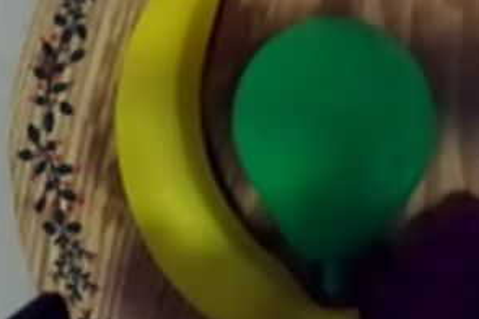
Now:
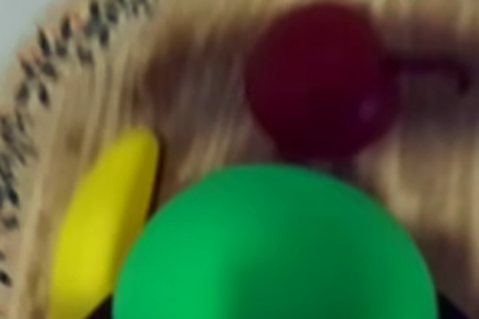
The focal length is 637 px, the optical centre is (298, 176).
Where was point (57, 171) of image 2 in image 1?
[126, 4]
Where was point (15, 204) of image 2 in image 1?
[82, 37]
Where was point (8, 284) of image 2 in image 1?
[71, 113]
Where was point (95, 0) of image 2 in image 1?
out of view
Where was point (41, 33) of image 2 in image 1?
out of view
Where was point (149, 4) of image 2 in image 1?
out of view
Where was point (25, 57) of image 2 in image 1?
out of view
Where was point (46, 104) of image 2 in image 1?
out of view
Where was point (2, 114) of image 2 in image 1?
out of view
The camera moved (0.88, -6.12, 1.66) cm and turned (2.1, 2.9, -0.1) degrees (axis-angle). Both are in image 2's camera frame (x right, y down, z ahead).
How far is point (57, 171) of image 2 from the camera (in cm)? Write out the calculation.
Match in image 1: (126, 4)
Lens distortion: too large to triangulate
Depth by eye ≈ 23.3 cm
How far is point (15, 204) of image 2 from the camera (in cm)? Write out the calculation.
Match in image 1: (82, 37)
Lens distortion: too large to triangulate
Depth by eye ≈ 23.5 cm
